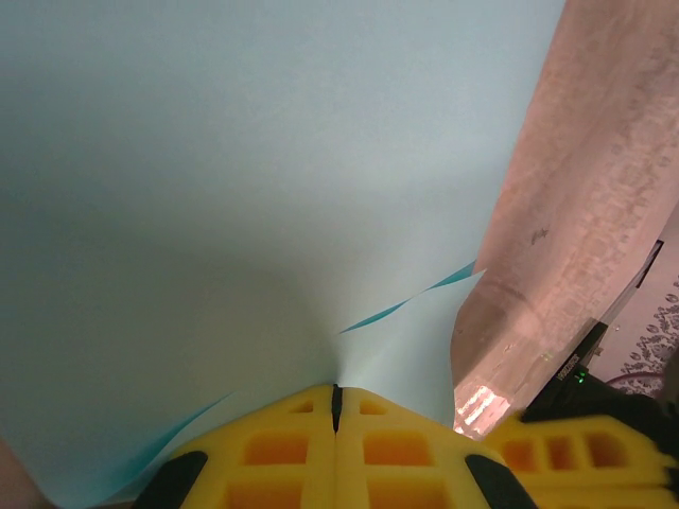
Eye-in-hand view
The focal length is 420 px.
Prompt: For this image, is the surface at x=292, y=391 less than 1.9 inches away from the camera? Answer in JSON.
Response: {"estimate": false}

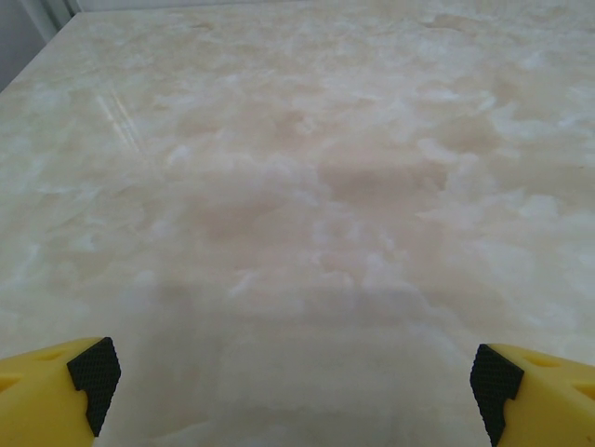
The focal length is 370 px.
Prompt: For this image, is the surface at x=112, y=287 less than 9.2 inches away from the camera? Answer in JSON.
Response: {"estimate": true}

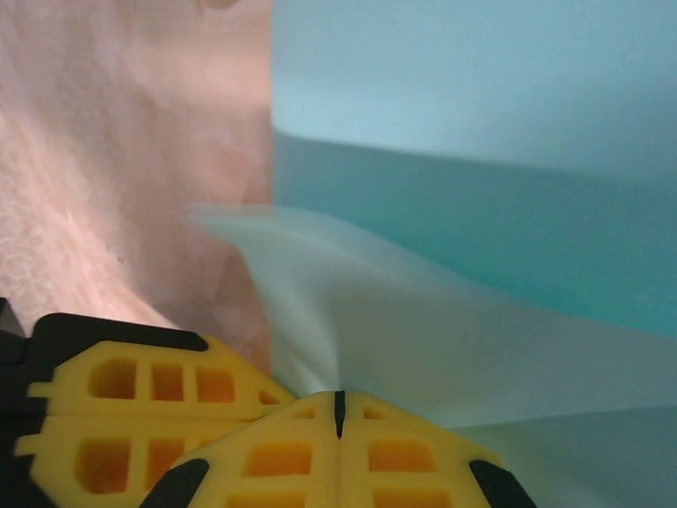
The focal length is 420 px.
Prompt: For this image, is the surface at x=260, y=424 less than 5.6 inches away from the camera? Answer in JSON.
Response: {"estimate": true}

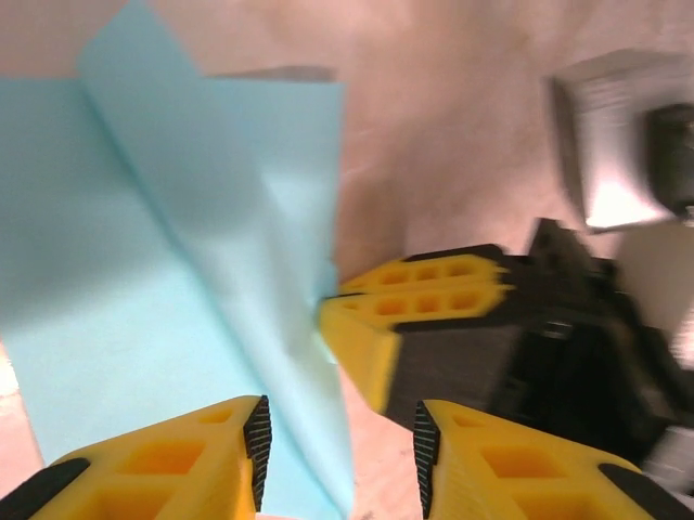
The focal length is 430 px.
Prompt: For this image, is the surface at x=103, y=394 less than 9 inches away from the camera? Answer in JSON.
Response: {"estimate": true}

